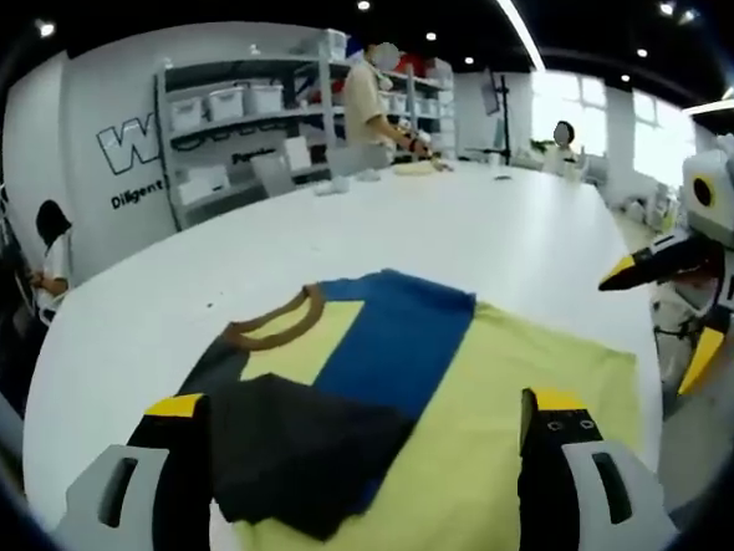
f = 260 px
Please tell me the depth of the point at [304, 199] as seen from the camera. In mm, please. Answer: 884 mm
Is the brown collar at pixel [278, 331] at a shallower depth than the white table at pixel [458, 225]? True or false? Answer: True
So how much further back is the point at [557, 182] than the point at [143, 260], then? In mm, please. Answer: 561 mm
